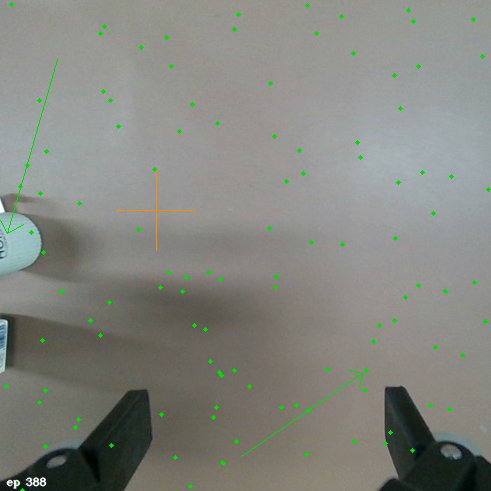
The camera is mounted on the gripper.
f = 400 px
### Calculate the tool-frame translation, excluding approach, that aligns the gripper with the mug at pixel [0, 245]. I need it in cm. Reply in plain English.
In its own frame, the gripper should go toward the mug at pixel [0, 245] by 32.2 centimetres left and 3.0 centimetres up.

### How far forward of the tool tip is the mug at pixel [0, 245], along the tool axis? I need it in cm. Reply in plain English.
The axial distance from the jaws to the mug at pixel [0, 245] is 29.3 centimetres.

